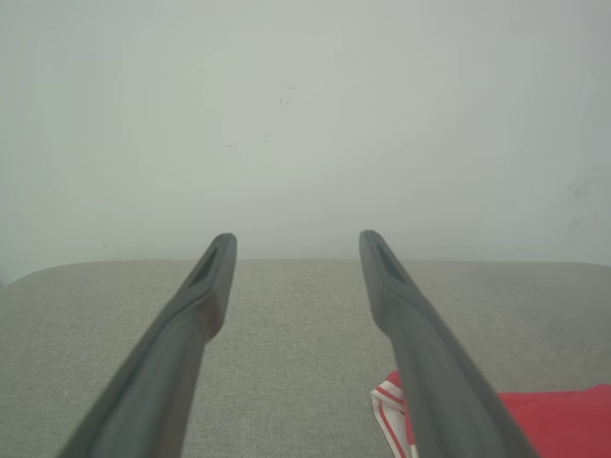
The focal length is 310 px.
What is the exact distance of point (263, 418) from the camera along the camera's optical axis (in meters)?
0.26

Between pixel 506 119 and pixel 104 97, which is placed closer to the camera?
pixel 104 97

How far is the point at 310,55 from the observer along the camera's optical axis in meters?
0.57

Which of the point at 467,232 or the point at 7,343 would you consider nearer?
the point at 7,343

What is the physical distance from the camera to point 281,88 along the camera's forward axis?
0.59 metres

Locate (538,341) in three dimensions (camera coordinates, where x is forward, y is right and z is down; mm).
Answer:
(351, 269, 131)

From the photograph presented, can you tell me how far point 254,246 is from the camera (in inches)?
27.62

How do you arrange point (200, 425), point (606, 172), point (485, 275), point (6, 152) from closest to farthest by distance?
point (200, 425) → point (485, 275) → point (6, 152) → point (606, 172)

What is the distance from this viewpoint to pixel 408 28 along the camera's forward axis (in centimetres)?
56.5

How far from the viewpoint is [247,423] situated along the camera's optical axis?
0.827 feet

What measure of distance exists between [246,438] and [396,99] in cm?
60.5

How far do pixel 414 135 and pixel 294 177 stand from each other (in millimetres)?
265

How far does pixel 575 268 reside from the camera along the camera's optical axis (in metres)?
0.55

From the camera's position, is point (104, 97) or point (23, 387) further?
point (104, 97)

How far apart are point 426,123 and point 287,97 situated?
290mm

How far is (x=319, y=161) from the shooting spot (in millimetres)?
643

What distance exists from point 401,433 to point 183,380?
243mm

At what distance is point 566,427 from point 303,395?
0.20m

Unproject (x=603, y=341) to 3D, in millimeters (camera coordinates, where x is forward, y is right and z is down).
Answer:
(356, 358, 136)

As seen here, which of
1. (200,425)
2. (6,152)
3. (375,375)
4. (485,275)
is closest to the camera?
(200,425)

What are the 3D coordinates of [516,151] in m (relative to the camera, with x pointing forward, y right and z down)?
(0.674, 0.474, -0.174)

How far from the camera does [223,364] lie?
30.4 centimetres

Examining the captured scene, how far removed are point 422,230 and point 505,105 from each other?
0.32 meters
